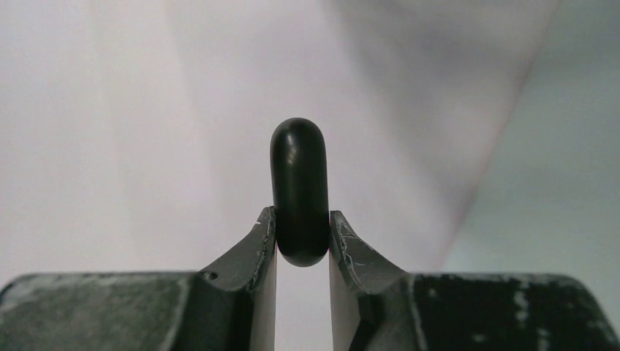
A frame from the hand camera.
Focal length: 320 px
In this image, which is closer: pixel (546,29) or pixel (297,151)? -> Pixel (297,151)
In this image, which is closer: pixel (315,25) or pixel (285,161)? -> Pixel (285,161)
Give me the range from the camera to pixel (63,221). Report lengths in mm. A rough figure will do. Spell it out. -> Five hundred forty-three millimetres
